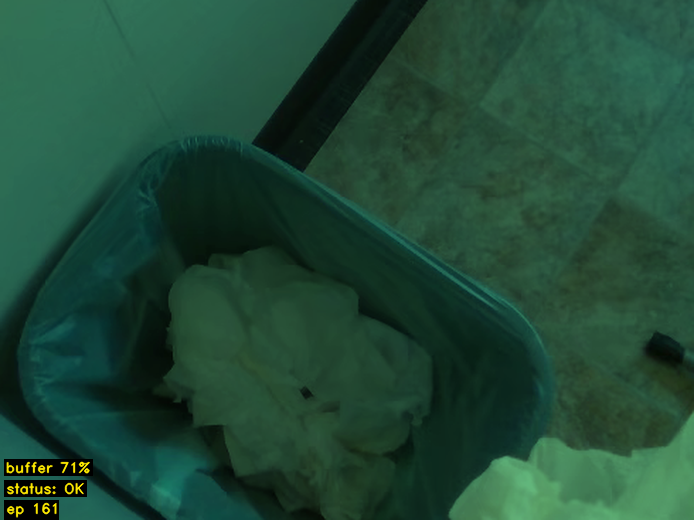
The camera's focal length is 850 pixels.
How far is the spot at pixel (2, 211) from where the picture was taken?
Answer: about 544 mm
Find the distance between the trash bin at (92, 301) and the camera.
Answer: about 670 mm
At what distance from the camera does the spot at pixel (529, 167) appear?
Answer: about 1060 mm
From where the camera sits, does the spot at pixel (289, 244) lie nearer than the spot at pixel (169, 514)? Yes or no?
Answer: no
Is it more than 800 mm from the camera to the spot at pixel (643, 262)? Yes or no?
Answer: yes
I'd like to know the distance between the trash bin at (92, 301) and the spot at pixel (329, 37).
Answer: about 492 mm
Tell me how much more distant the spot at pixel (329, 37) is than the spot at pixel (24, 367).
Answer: about 387 mm
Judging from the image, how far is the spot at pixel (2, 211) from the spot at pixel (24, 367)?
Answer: about 141 mm
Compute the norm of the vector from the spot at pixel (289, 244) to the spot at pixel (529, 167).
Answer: about 398 mm
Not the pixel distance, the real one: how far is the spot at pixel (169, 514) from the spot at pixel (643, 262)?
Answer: about 671 mm
